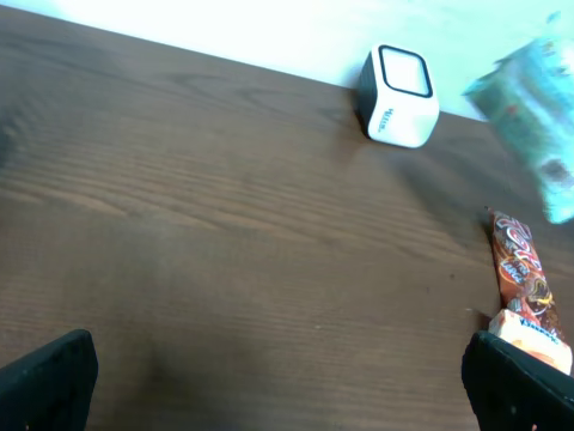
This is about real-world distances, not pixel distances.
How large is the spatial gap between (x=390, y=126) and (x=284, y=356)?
0.345m

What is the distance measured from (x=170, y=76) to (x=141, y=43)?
9.4cm

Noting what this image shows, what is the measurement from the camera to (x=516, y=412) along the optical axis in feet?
0.254

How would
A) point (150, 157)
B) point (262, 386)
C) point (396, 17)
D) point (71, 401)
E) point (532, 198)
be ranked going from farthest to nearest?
1. point (396, 17)
2. point (532, 198)
3. point (150, 157)
4. point (262, 386)
5. point (71, 401)

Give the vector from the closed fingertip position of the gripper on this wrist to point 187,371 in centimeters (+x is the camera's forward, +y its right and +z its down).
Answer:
(13.2, -5.6, 5.8)

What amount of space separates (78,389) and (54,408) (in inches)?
0.45

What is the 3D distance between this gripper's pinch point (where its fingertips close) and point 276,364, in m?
0.165

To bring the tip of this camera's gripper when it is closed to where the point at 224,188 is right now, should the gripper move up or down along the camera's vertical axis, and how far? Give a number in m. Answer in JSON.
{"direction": "up", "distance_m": 0.059}

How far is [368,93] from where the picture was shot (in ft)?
1.703

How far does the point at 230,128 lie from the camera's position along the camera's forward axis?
1.429 ft

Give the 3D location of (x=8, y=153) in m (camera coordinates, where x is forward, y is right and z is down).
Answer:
(0.311, -0.229, -0.051)

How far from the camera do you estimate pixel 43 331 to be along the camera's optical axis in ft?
0.721

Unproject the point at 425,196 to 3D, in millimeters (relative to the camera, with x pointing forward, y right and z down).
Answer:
(448, 157, -21)

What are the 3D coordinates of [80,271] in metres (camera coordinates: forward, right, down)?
(0.254, -0.138, 0.037)

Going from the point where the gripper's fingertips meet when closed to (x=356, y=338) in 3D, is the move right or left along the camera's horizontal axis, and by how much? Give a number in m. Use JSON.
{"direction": "right", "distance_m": 0.054}

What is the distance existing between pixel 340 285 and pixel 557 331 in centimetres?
19.7

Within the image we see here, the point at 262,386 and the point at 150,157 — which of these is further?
the point at 150,157

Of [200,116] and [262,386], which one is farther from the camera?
[200,116]

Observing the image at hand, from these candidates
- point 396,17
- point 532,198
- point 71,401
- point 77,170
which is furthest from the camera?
point 396,17

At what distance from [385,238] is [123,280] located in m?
0.234

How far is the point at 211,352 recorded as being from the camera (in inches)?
9.47

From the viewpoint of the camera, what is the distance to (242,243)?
12.38 inches

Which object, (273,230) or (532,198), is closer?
(273,230)

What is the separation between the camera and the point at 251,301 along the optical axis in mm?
277

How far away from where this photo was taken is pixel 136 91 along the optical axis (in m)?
0.436

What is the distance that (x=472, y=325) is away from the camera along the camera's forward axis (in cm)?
32.3

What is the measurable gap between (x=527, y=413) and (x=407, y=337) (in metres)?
0.232
